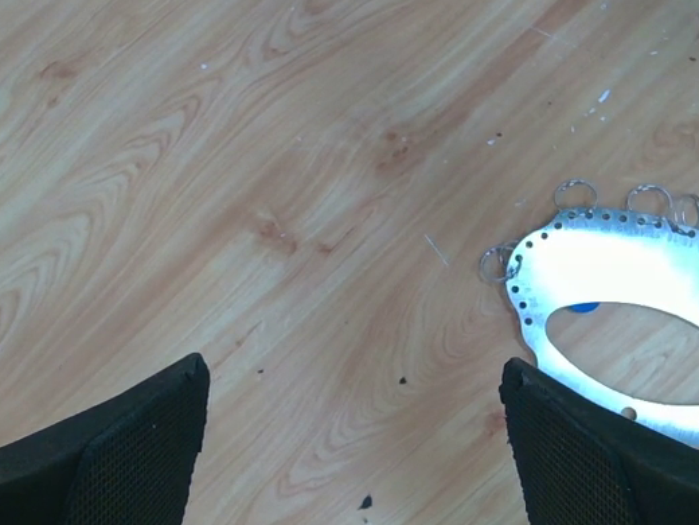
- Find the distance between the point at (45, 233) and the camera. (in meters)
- 0.370 meters
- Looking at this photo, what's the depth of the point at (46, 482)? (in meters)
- 0.071 meters
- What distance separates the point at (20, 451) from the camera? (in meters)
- 0.084 meters
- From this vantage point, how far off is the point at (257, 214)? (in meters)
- 0.355 meters
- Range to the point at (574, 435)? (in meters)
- 0.094 meters
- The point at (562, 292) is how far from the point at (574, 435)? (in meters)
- 0.249 meters
